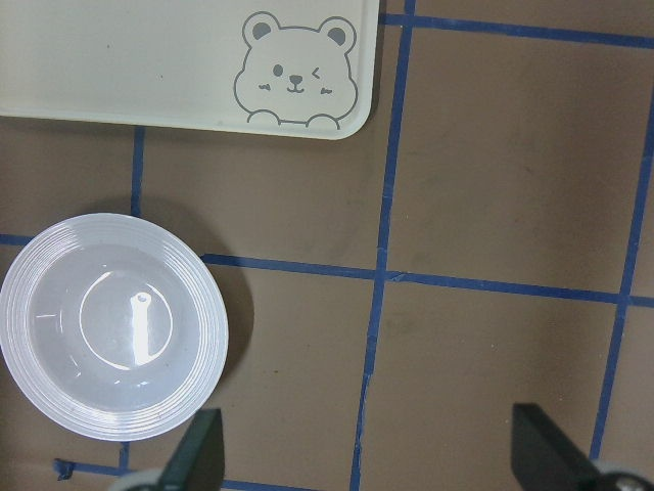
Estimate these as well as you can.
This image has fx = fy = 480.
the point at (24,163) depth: 0.467 meters
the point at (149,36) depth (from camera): 0.444 meters
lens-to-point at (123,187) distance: 0.467 meters
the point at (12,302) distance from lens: 0.453 meters
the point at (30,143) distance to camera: 0.464 meters
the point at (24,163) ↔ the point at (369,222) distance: 0.345 meters
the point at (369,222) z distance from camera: 0.463 meters
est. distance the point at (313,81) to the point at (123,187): 0.212 meters
